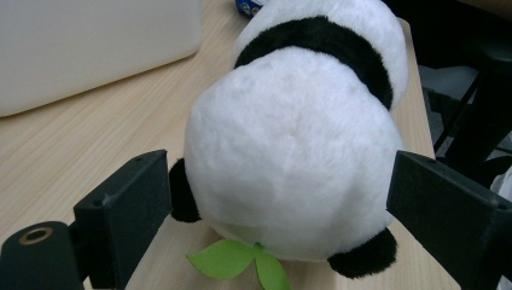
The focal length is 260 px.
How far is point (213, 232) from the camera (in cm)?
19.4
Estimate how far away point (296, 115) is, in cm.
12.3
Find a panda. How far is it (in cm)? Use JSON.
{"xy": [290, 145], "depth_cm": 11.9}
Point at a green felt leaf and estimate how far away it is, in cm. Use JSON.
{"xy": [242, 264], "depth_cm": 13.5}
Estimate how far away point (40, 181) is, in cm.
20.9
